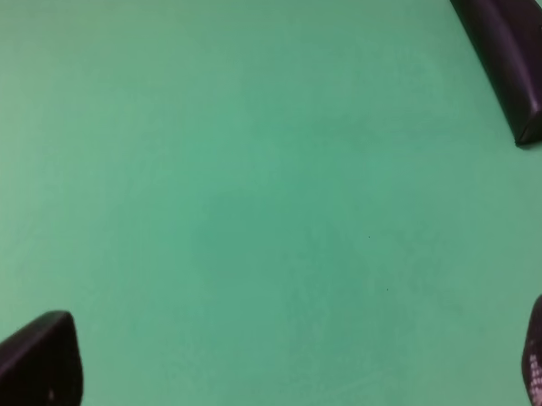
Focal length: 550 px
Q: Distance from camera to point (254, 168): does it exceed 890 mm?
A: no
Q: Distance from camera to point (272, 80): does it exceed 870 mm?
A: no
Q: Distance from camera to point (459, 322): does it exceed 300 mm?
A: yes
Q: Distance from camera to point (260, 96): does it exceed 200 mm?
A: yes
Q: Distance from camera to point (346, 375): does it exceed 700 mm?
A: no
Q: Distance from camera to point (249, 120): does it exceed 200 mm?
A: yes
